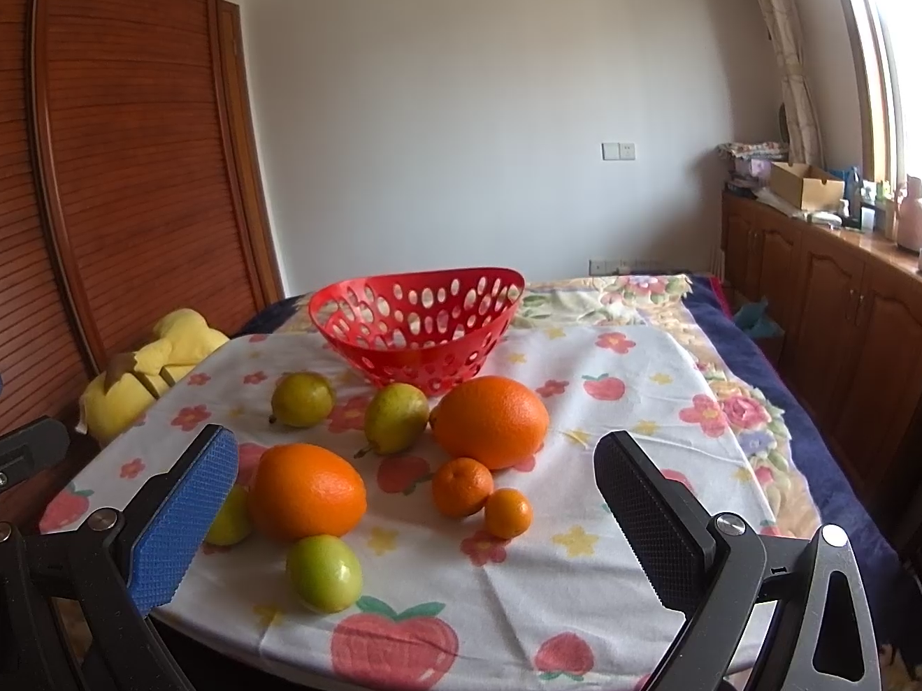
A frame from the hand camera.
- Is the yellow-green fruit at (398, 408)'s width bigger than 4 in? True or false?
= False.
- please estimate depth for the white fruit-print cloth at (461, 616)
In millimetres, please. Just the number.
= 218
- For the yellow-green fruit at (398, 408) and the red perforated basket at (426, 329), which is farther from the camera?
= red perforated basket
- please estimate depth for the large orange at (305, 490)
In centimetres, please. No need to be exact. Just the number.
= 26
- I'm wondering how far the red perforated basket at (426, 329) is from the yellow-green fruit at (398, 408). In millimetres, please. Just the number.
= 222
